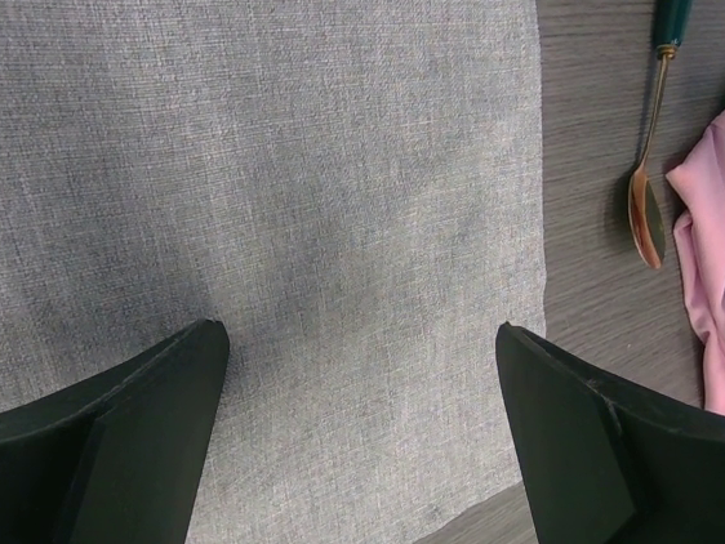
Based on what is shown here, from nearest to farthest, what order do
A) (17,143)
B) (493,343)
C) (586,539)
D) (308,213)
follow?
1. (586,539)
2. (17,143)
3. (308,213)
4. (493,343)

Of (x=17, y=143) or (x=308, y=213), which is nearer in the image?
(x=17, y=143)

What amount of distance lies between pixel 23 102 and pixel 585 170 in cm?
20.7

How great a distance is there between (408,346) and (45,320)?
4.59 inches

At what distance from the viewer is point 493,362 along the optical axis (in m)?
0.217

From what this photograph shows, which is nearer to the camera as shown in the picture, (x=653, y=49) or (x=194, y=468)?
(x=194, y=468)

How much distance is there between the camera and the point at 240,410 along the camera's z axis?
0.533ft

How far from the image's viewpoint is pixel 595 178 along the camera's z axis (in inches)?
8.98

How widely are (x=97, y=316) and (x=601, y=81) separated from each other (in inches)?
8.53

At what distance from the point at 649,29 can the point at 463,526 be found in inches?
9.55

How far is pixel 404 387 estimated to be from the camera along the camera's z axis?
7.60 inches

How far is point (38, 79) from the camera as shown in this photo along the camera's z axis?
0.399 feet

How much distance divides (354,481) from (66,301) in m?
0.118

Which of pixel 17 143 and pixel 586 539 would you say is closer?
pixel 586 539

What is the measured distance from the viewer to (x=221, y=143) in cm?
14.5

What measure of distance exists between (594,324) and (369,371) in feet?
0.419

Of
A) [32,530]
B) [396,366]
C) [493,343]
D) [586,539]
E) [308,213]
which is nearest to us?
[32,530]

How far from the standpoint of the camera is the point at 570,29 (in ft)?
0.670

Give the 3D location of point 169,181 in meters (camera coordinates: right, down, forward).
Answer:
(-0.053, -0.025, 0.140)

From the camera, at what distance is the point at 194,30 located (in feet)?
0.447

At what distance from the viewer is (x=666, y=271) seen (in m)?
0.270

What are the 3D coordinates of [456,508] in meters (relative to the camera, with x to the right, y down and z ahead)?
(0.041, 0.104, 0.220)

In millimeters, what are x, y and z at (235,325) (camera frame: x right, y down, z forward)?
(-39, 17, 156)
